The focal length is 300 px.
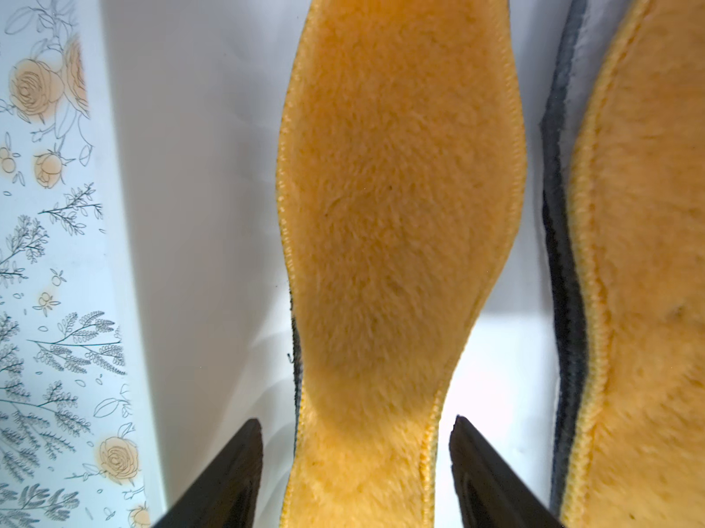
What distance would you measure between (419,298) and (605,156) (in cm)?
7.2

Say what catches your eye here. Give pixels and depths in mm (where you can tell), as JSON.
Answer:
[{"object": "insole", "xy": [398, 205], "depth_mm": 92}, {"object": "tabletop", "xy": [17, 273], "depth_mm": 174}, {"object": "storage box", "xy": [200, 229]}]

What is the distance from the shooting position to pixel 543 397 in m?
0.127

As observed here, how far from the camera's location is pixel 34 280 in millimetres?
173

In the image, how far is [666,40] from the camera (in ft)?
0.288

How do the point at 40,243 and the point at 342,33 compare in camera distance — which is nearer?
the point at 342,33

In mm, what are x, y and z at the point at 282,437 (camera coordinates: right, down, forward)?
(-32, 74, 134)

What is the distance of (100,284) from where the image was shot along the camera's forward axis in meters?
0.166

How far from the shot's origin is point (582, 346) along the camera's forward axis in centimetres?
10.8

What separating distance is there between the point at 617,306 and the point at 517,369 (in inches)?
1.78

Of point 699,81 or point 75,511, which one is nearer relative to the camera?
point 699,81

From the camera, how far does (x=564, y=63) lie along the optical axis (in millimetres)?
103

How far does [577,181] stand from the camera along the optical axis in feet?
0.322

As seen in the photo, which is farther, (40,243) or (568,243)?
(40,243)

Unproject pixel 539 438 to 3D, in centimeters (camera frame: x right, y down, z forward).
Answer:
(8.3, 7.2, 13.0)

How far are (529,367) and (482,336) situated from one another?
2.3 centimetres

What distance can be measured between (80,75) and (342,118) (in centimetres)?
15.7

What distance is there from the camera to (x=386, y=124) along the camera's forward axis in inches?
3.60
